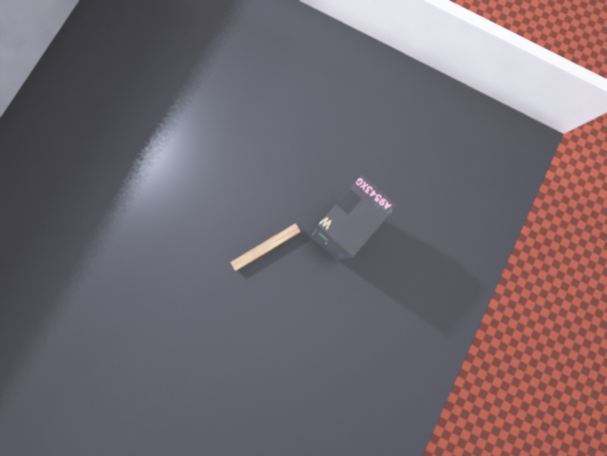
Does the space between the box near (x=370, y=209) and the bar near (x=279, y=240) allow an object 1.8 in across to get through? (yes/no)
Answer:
No
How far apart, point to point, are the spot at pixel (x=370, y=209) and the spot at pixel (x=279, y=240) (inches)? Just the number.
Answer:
8.2
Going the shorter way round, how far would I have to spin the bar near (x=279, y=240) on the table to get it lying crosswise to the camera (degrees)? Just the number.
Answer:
31
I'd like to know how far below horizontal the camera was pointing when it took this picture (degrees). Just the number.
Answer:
83
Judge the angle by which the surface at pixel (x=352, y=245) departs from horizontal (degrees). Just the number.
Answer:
0
